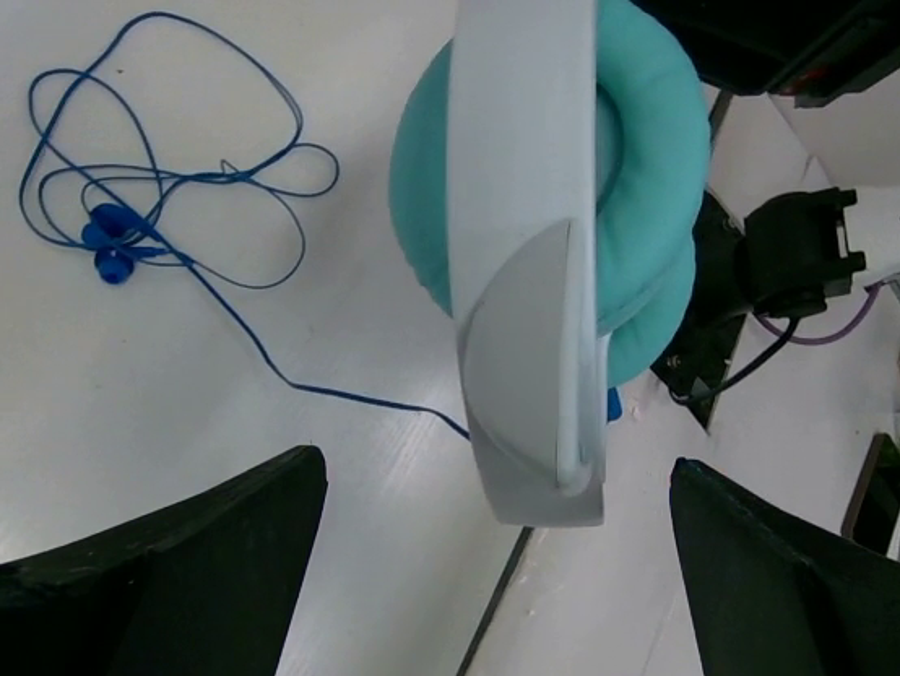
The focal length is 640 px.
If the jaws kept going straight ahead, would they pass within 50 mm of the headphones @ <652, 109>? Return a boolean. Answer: False
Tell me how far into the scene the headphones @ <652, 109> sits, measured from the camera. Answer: 145 mm.
